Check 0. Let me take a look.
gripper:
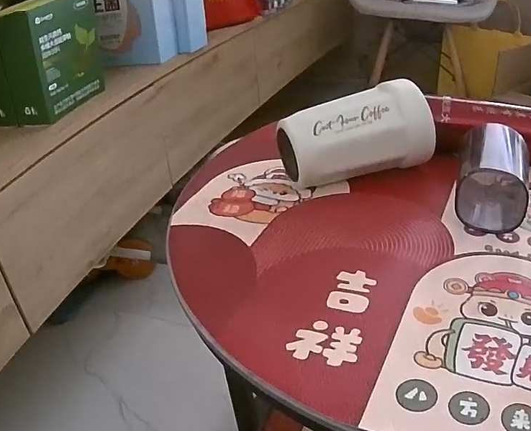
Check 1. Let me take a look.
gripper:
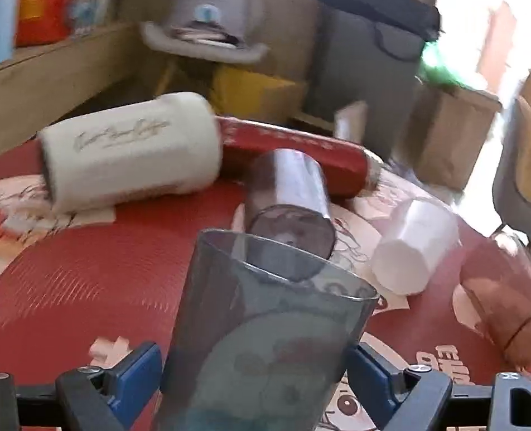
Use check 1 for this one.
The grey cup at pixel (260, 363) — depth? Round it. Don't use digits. Eleven centimetres.
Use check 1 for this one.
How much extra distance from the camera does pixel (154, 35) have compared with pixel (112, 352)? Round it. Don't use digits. One hundred eleven centimetres.
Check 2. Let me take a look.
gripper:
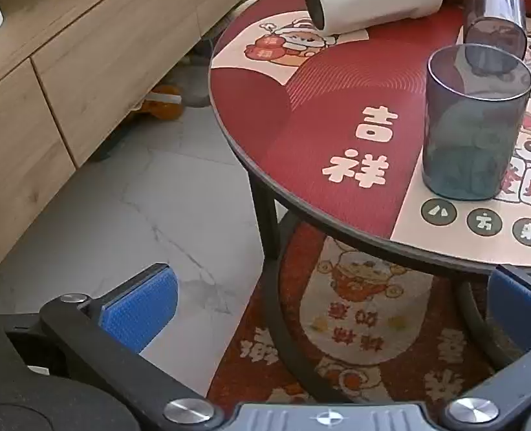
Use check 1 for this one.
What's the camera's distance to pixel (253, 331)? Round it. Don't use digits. Eleven centimetres.
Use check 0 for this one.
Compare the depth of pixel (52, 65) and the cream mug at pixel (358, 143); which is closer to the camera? The cream mug at pixel (358, 143).
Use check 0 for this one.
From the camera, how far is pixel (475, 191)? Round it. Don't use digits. Forty-one centimetres.
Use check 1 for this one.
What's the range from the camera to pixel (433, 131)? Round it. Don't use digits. One hundred seventy-nine centimetres.
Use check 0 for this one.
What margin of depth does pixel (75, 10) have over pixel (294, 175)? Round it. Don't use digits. Twenty-six centimetres.
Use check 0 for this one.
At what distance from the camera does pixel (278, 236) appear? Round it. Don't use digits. Forty-four centimetres.
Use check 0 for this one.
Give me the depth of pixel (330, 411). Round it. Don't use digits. Twenty-nine centimetres.
